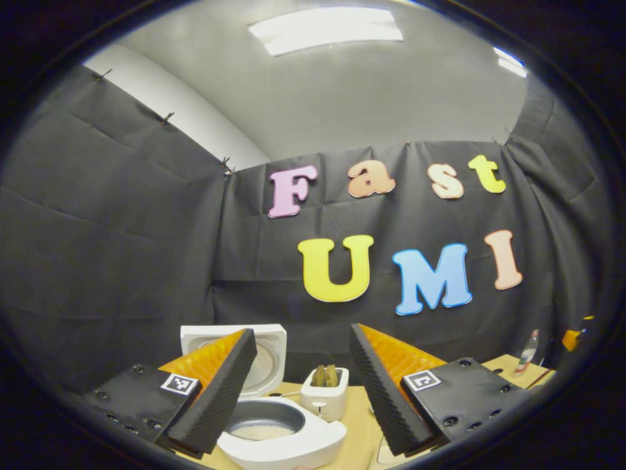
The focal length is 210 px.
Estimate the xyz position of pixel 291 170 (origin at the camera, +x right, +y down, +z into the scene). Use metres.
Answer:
(-0.137, -0.476, 1.290)

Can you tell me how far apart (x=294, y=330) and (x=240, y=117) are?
2.872 meters

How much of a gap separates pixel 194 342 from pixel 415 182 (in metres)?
1.192

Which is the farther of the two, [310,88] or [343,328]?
[310,88]

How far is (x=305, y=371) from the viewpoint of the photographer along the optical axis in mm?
782

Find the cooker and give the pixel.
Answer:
[279, 436]

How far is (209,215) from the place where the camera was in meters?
1.214

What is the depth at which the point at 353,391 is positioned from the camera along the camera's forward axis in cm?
60.3

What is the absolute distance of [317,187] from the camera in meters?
1.176

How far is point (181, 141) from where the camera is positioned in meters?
0.998

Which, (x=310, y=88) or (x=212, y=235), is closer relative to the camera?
(x=212, y=235)

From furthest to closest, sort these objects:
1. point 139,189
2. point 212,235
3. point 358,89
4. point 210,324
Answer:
1. point 358,89
2. point 212,235
3. point 210,324
4. point 139,189

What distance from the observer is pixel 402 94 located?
5.687 feet

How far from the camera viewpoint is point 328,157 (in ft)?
4.097

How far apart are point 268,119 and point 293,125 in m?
0.372

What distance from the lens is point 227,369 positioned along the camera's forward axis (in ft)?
0.273

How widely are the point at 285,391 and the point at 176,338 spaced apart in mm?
599

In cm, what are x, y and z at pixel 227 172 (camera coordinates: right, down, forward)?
(-67.0, -57.0, 147.6)
